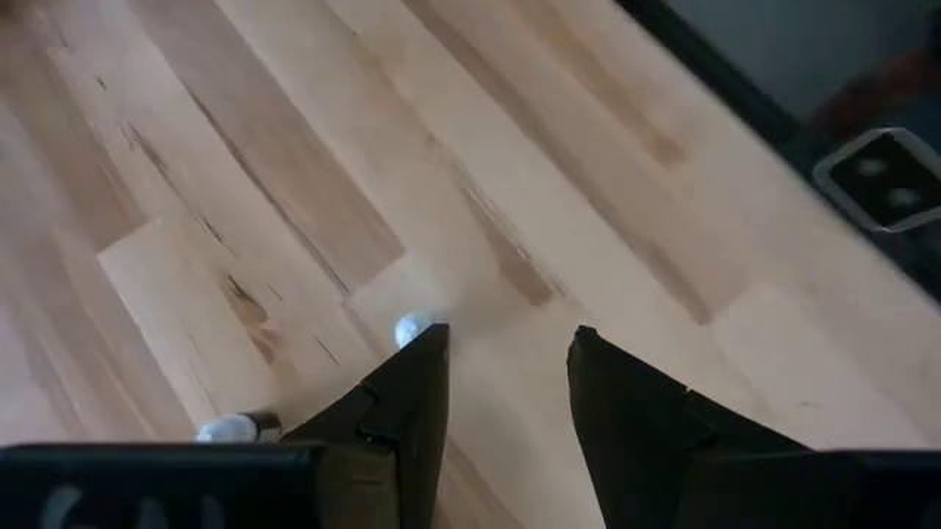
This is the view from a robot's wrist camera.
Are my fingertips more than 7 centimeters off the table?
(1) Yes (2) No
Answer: 1
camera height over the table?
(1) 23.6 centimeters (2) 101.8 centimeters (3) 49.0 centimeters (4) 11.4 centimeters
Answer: 1
